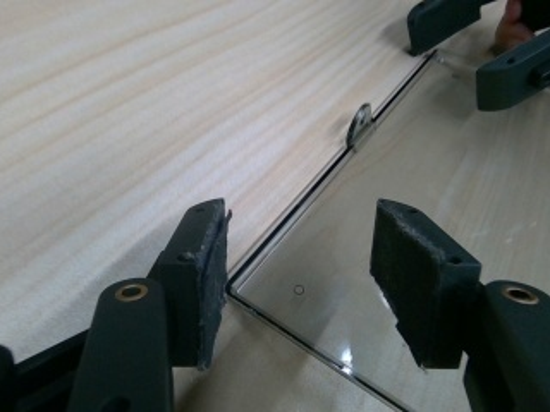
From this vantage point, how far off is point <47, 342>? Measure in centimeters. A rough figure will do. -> Approximately 9 centimeters
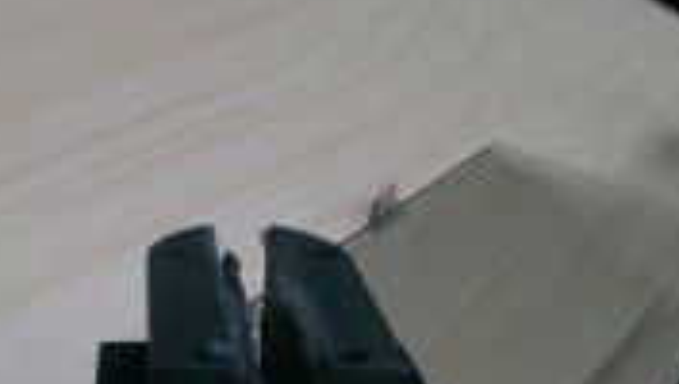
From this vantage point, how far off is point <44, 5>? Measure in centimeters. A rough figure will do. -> Approximately 39 centimeters
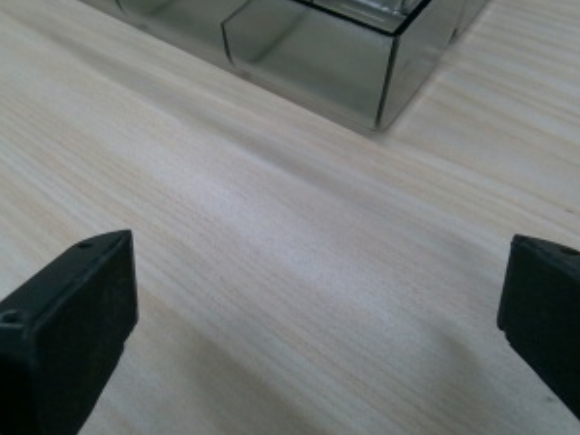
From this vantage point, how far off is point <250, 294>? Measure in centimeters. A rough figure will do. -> Approximately 12 centimeters
